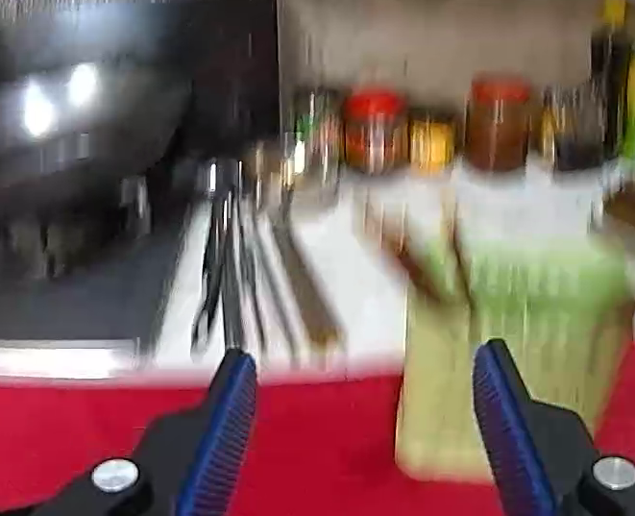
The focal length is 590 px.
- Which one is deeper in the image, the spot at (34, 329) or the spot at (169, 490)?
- the spot at (34, 329)
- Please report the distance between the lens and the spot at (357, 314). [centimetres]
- 55.0 cm
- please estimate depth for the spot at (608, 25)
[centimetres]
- 72.7 cm
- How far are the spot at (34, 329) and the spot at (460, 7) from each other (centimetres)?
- 66.1 cm
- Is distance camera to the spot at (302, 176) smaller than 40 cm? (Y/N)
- N
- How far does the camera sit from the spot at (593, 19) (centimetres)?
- 74.8 cm
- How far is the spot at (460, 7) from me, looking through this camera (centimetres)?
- 74.2 cm
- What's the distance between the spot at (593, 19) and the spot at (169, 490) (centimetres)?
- 87.7 cm
